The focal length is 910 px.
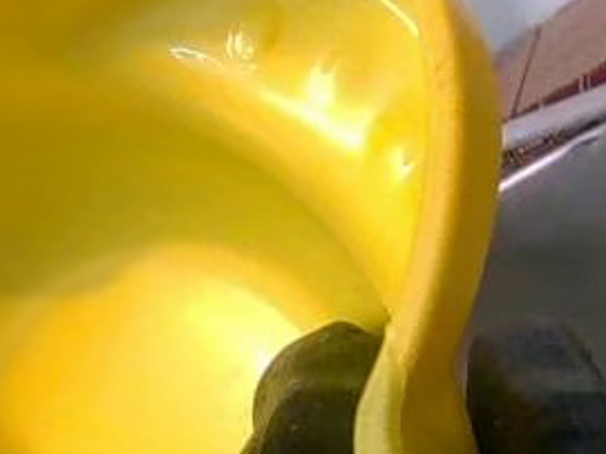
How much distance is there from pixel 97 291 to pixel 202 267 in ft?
0.057

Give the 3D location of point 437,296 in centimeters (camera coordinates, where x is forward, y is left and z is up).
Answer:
(6.2, -0.9, -0.5)

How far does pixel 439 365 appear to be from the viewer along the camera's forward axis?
0.208 feet

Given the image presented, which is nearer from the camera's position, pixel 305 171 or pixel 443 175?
pixel 443 175

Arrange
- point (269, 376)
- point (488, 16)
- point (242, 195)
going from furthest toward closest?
point (488, 16)
point (242, 195)
point (269, 376)

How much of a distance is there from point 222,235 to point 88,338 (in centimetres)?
2.8

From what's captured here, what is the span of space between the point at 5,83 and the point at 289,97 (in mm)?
32

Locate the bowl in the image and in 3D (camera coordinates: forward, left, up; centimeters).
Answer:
[79, 329], at (12.8, 3.2, -1.5)

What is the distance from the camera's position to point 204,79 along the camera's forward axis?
0.099m

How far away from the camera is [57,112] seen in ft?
0.351

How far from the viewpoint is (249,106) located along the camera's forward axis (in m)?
0.098

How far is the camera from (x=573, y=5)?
1.199ft

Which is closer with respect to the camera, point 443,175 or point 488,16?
point 443,175

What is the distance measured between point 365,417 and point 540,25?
13.56 inches

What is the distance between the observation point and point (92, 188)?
0.117m

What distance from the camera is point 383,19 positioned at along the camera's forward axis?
8.5 cm

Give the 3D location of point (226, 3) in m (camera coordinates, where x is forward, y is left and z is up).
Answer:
(0.094, 0.008, 0.023)

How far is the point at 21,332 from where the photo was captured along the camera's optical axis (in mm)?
131
